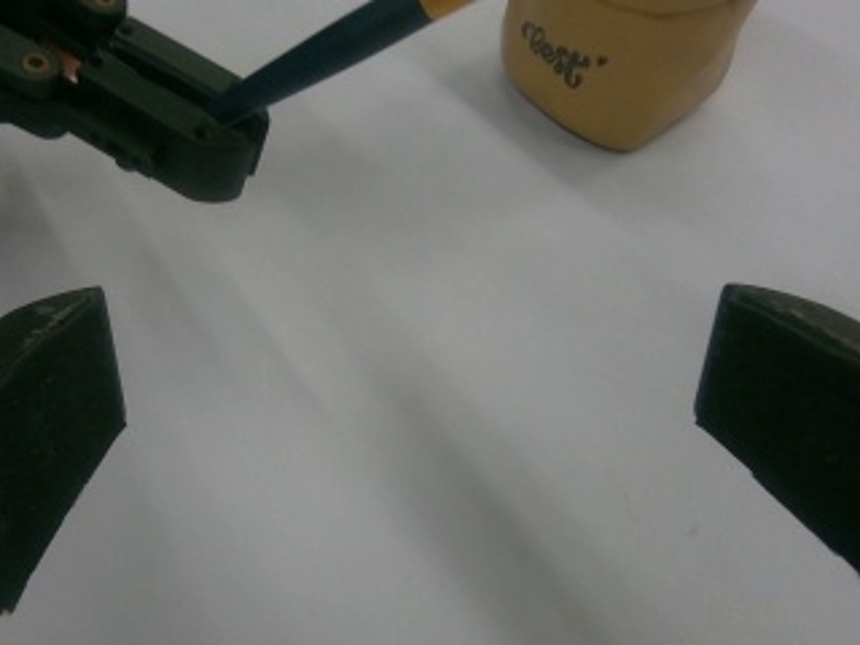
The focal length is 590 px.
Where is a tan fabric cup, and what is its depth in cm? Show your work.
Pixel: (616, 63)
Edges: (509, 76), (724, 76)
Apparent span = 724 - 509 = 215 px
Actual span ≈ 7.7 cm
Depth = focal length × actual span / apparent span = 590 × 7.7 / 215 = 21.1 cm
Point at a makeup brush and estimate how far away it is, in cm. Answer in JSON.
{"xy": [329, 52], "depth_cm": 10.6}
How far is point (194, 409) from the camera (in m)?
0.191
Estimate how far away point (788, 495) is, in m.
0.074
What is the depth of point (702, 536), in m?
0.155
